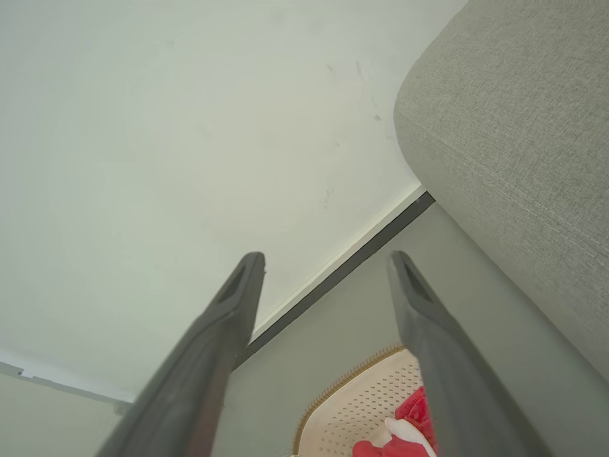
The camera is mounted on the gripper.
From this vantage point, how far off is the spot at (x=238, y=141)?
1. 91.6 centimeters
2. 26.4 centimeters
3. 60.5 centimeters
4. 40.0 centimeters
3
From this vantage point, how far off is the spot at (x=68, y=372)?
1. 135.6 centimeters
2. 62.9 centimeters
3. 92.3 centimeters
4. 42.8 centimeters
3
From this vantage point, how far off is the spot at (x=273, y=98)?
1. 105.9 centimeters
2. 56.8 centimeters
2
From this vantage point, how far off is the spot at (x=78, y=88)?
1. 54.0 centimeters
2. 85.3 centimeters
1
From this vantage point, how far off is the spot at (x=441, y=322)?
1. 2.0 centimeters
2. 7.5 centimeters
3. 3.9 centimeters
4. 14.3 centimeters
2
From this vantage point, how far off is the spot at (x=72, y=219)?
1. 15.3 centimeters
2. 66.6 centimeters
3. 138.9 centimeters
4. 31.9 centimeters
2
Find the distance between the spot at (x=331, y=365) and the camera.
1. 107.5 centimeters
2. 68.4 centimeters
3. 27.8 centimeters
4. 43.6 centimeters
2
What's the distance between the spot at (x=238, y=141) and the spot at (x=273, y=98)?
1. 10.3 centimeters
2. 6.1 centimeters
1
